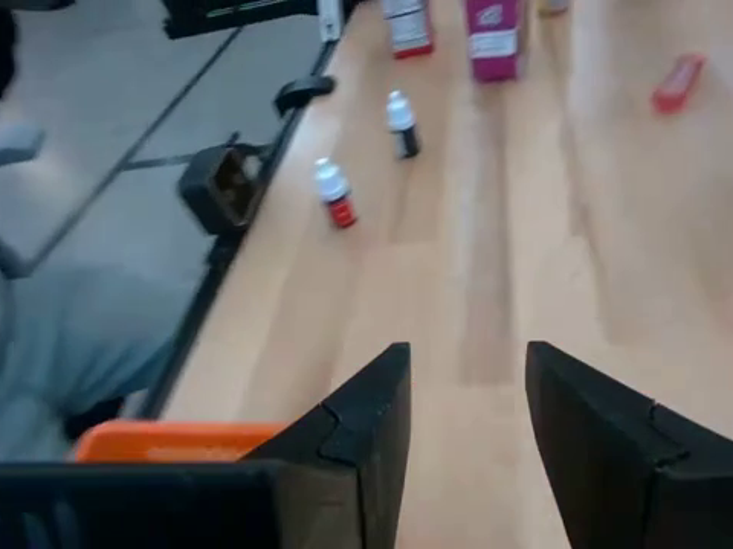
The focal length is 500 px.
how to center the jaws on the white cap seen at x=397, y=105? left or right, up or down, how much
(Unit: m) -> Left 0.026 m / up 0.047 m.
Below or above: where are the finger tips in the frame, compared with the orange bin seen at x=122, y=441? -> Above.
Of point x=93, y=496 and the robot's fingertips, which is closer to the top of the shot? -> The robot's fingertips.
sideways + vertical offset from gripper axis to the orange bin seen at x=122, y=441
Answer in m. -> Left 0.125 m / down 0.070 m.
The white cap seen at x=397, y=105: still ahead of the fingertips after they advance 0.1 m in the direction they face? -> Yes.
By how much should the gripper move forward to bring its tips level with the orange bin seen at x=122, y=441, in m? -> About 0.059 m.
